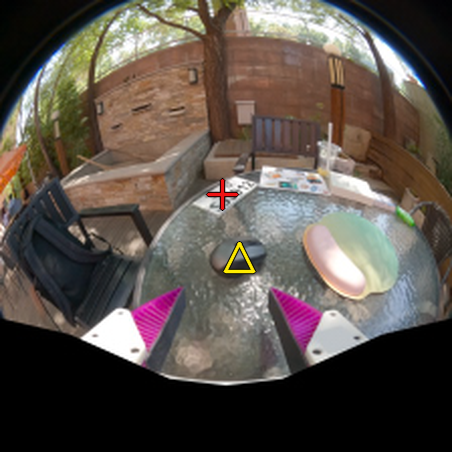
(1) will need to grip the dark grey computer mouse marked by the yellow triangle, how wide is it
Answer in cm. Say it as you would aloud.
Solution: Eight centimetres.
